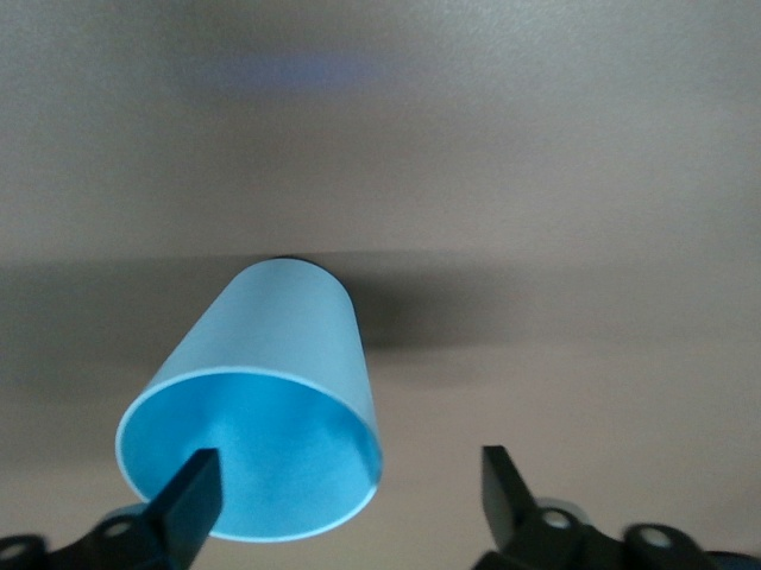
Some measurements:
Does the blue cup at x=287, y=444 sit on the left-hand side of the gripper in this picture?
Answer: Yes
Report the depth value at the blue cup. Use inches. No need to be exact. Tell me briefly.
Answer: Depth: 7 inches.
